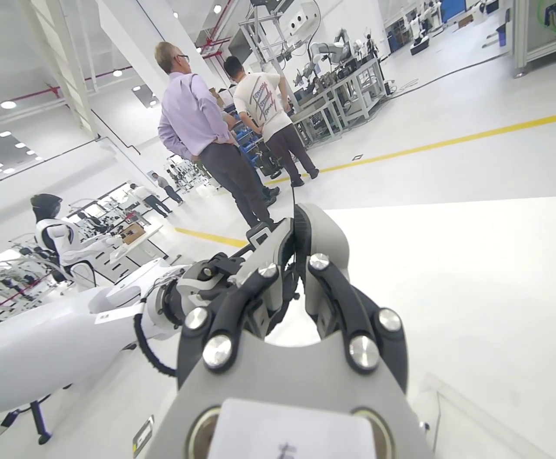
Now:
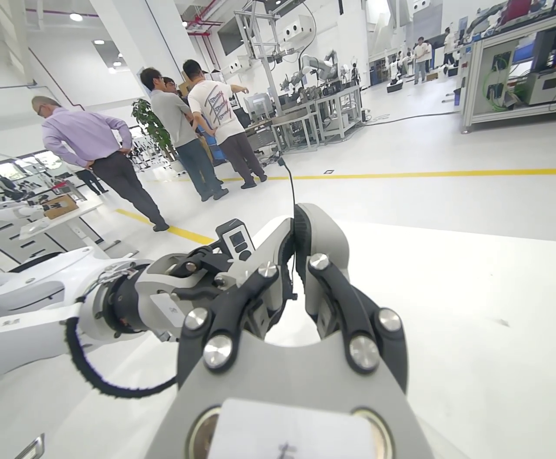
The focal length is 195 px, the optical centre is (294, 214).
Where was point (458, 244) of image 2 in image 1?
[515, 212]
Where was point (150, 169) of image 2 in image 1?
[194, 189]
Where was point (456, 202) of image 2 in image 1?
[518, 161]
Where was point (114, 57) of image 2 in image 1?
[149, 97]
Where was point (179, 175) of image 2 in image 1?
[218, 189]
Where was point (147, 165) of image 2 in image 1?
[190, 185]
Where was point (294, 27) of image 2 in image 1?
[298, 17]
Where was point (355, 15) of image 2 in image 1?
out of view
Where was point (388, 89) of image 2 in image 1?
[412, 51]
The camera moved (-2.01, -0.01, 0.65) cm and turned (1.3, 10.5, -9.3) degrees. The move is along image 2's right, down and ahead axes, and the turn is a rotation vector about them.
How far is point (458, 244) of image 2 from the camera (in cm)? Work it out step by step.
Match in image 1: (515, 212)
Lens distortion: small
Corrected for the turn = (515, 212) rotated by (-1.3, -10.5, 9.3) degrees = (445, 244)
Disparity in x = 445 − 458 = -13 px
Pixels from centre = 445 − 294 = 151 px
Depth = (focal length × move right − pixels from centre × move ahead) / disparity = (195 × (-2.01) − 151 × 0.65) / (-13) = (-391.95 − 98.15) / (-13) = -490.1 / (-13) = 37.7 cm
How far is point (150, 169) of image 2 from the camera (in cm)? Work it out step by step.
Match in image 1: (194, 189)
Lens distortion: small
Corrected for the turn = (194, 189) rotated by (-1.3, -10.5, 9.3) degrees = (150, 170)
Disparity in y = 170 − 169 = 1 px, too small to triangulate
Estimated depth ≈ 565.6 cm
